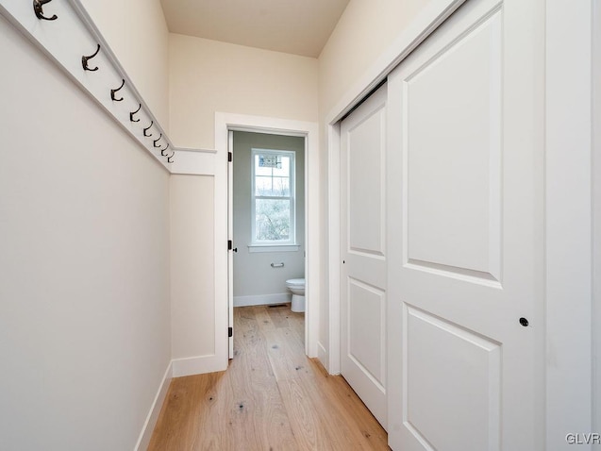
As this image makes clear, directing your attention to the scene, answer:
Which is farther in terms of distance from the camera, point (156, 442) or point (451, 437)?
point (156, 442)

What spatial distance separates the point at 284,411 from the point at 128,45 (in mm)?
2051

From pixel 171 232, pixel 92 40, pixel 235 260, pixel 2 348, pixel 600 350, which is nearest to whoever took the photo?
pixel 2 348

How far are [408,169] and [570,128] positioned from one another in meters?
0.61

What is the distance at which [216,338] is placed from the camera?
2.07 m

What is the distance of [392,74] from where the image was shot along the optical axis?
1317 mm

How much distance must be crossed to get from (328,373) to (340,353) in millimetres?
172

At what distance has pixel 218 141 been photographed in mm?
2069

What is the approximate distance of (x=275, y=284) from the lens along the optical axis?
3839mm

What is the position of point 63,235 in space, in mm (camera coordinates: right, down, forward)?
(-609, 25, 689)

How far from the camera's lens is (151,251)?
1.49 m

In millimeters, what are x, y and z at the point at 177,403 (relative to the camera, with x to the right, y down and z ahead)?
(-776, 1125, 1695)

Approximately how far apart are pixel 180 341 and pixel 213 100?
1.85 m

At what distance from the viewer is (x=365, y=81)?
151 centimetres

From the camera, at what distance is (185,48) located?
2.03 metres

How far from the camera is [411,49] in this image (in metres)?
1.16

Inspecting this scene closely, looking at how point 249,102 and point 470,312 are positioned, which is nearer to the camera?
point 470,312

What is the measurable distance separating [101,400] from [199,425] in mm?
841

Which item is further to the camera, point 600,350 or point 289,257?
point 289,257

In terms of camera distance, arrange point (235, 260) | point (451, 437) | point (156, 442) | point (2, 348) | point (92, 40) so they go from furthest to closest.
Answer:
point (235, 260) > point (156, 442) > point (451, 437) > point (92, 40) > point (2, 348)

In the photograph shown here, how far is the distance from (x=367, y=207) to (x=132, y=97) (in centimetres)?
131

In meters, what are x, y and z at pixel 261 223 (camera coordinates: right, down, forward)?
(-0.55, -0.03, 3.83)

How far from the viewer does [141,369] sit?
4.22ft
